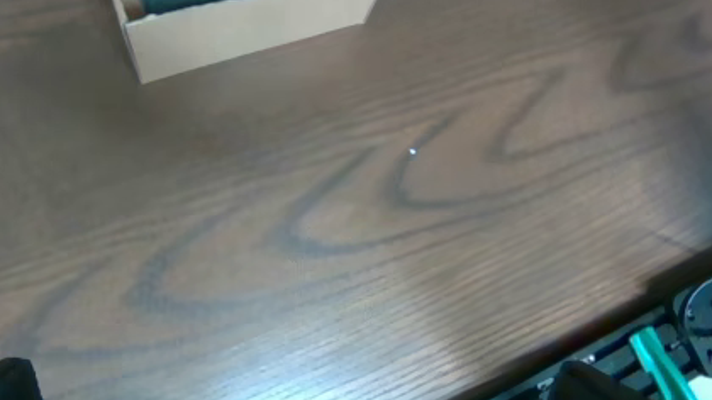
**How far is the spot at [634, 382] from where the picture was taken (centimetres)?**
About 44.4 centimetres

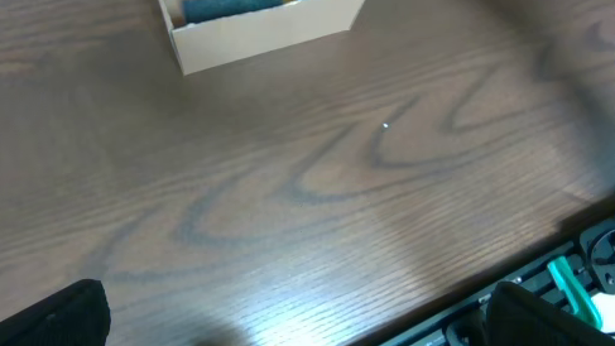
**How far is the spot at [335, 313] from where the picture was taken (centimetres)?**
About 41.0 centimetres

